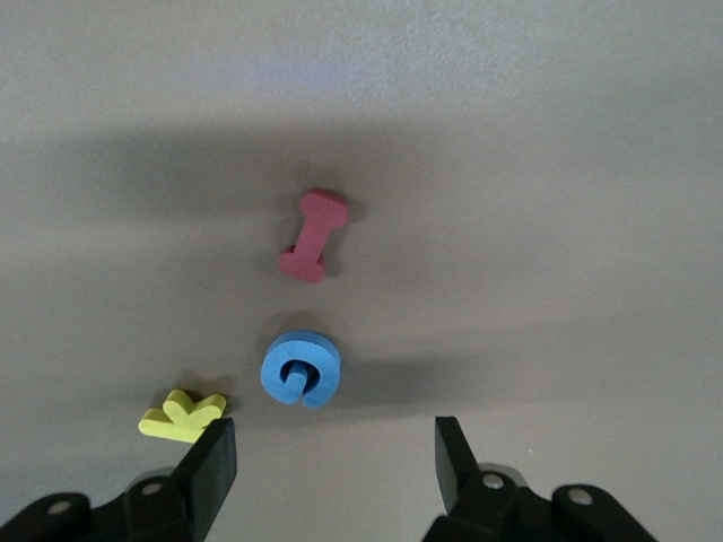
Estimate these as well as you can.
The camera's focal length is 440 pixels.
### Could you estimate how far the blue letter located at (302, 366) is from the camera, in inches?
Roughly 6.9 in

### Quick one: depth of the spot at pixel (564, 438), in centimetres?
Roughly 19.5 cm

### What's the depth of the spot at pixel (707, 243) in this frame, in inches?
Roughly 6.4 in

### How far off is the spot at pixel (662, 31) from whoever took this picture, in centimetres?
Roughly 13.6 cm

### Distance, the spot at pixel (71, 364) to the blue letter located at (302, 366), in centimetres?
Roughly 9.5 cm

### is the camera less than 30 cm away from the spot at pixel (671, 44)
Yes

